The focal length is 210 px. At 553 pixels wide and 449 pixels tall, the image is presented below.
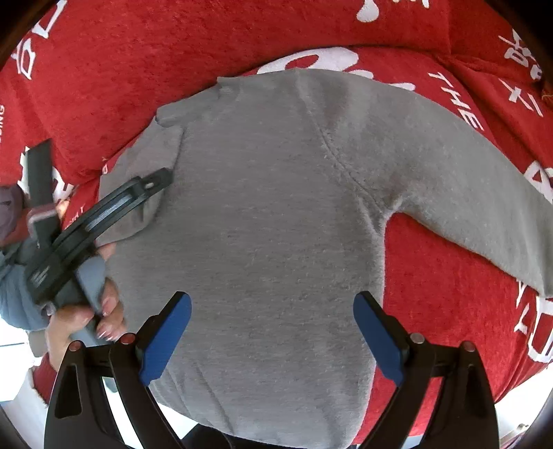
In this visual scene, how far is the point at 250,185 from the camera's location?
201mm

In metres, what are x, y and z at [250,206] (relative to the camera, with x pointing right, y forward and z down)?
(-0.020, 0.197, -0.027)

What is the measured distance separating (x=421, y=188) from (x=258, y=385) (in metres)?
0.241

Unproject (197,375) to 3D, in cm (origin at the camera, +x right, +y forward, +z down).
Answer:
(-8.9, 20.4, 16.8)

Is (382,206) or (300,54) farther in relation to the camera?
(300,54)

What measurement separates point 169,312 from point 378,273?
0.146 meters

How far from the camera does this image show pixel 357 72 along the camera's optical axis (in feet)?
0.581

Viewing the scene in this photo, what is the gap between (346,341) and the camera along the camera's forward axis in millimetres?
153

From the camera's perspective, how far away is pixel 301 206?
18.0 centimetres

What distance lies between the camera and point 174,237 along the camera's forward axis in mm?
228

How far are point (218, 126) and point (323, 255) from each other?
0.192 m

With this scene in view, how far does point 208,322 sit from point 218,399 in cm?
11.1

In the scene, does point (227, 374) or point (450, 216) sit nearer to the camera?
point (450, 216)

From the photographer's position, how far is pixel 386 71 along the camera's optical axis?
16.6 centimetres

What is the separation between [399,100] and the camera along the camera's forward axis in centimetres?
15.6

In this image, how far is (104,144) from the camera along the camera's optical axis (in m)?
0.297

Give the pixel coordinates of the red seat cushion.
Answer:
(449, 311)

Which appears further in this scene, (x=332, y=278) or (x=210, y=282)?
(x=210, y=282)
